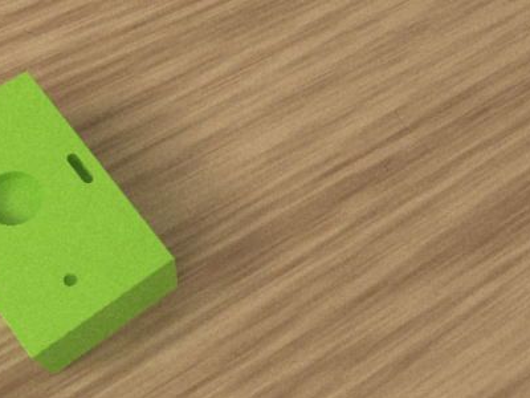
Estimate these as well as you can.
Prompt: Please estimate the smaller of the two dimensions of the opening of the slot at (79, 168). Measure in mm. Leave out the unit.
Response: 5

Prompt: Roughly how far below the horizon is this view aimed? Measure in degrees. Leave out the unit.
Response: 66

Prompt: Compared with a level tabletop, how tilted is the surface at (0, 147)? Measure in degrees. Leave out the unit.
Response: 0

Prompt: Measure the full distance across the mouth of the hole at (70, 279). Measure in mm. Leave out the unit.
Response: 6

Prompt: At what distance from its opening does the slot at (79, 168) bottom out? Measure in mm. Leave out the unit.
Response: 8

